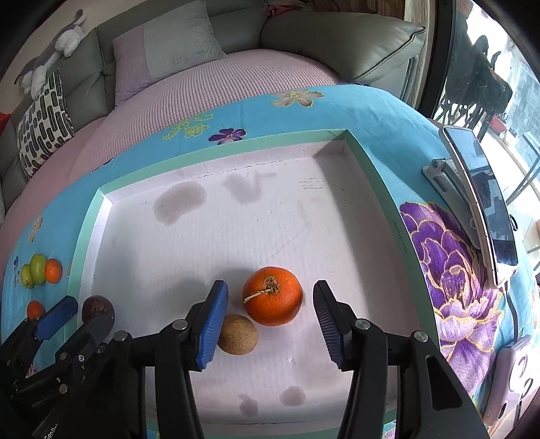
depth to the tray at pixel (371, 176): 15 centimeters
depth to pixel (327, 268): 14 centimeters
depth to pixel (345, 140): 18 centimeters
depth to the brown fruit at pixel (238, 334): 11 centimeters
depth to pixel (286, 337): 12 centimeters
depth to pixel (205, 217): 17 centimeters
